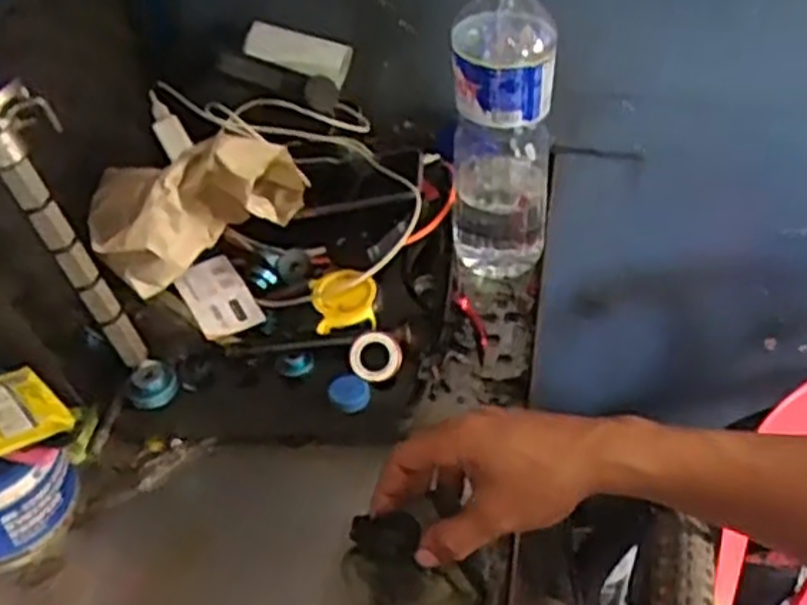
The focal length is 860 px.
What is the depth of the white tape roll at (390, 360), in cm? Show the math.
Opposite edges: (348, 356), (403, 356)
Real span ~ 4.3 cm
Span in pixels = 403 - 348 = 55 px
Distance = focal length * real span / span in pixels = 860 * 4.3 / 55 = 67.2 cm
